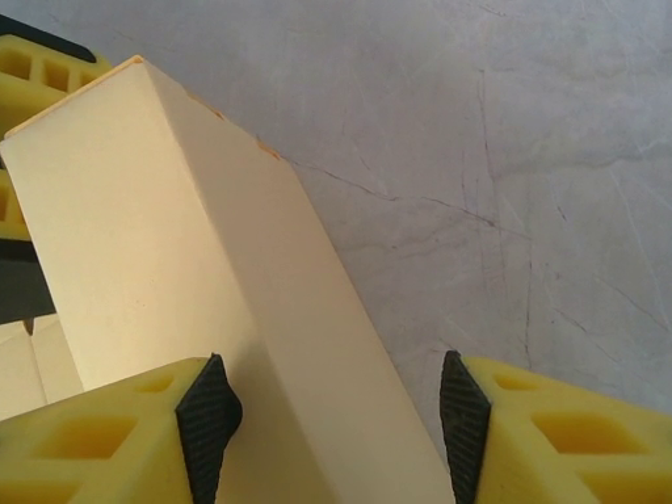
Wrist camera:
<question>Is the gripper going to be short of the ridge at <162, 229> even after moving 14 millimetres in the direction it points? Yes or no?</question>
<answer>yes</answer>
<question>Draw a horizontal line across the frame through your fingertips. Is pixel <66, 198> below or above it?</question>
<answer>above</answer>
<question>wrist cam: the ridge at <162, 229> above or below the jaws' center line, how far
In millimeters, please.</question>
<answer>up 17 millimetres</answer>
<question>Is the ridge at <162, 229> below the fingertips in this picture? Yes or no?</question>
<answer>no</answer>
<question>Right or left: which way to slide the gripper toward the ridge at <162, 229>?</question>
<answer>left</answer>
